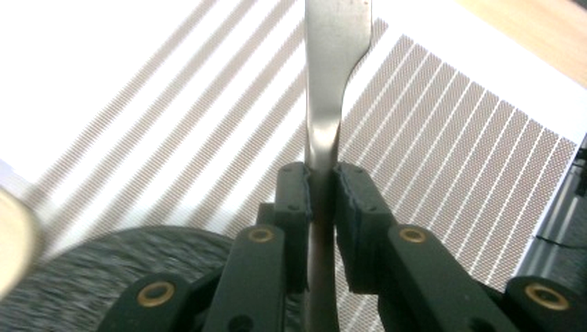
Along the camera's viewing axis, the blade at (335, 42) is nine centimetres out.
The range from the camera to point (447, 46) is twenty-four centimetres.
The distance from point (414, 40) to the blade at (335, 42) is eighteen centimetres.
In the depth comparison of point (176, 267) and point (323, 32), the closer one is point (323, 32).
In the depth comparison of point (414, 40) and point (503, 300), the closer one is point (503, 300).
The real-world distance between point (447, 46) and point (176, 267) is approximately twenty-five centimetres.
